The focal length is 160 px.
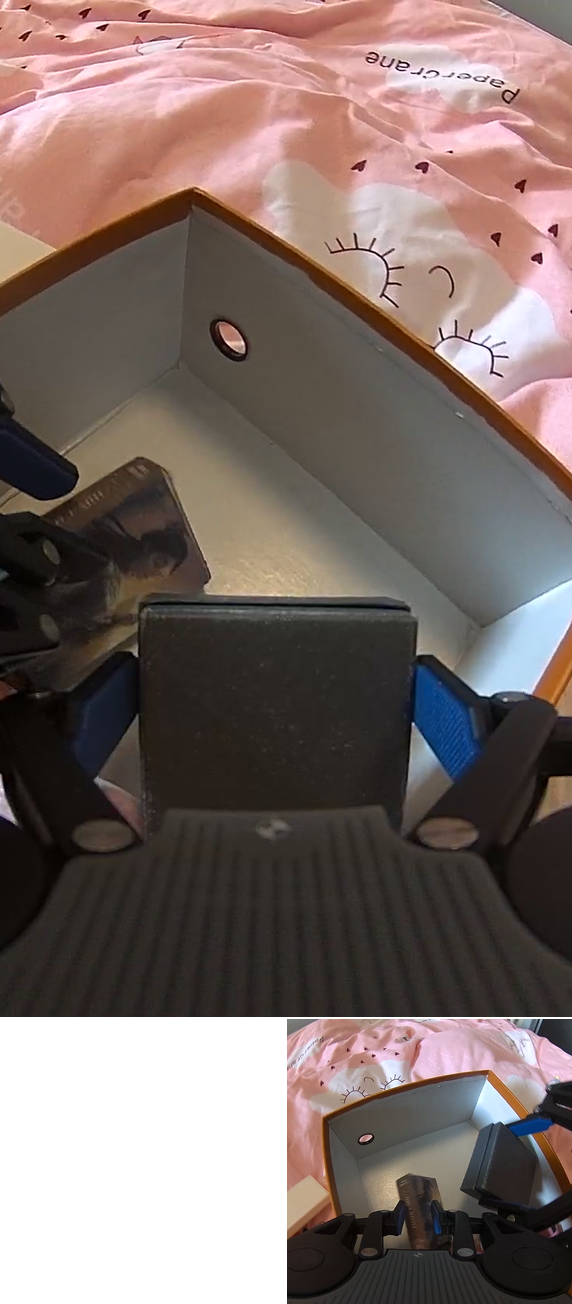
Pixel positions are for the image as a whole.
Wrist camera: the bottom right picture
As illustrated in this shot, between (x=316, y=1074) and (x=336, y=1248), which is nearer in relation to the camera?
(x=336, y=1248)

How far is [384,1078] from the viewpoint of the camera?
308 millimetres

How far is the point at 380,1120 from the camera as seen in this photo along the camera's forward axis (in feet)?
0.61

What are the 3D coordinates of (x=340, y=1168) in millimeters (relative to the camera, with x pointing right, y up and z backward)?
(-90, -6, -150)

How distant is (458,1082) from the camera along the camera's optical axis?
18.3 centimetres

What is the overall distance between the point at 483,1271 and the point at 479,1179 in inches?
3.45

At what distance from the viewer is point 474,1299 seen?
0.04 m

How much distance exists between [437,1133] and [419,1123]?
0.154 ft

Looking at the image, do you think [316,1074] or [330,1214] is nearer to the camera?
[330,1214]

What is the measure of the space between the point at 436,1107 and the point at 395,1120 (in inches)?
2.28

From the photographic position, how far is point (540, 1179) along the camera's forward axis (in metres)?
0.17

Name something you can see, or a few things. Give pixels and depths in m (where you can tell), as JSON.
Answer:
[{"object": "pink patterned duvet", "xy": [351, 1058], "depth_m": 0.300}, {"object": "black box", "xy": [504, 1163], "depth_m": 0.136}, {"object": "dark book", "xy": [419, 1194]}]

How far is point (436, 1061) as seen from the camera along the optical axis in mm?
287

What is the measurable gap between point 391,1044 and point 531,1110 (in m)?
0.38

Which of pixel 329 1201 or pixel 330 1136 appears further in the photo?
pixel 329 1201

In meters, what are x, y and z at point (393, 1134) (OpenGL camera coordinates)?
(-0.051, 0.038, -0.226)

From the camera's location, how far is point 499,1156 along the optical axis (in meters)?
0.14

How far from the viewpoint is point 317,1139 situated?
22.3 cm
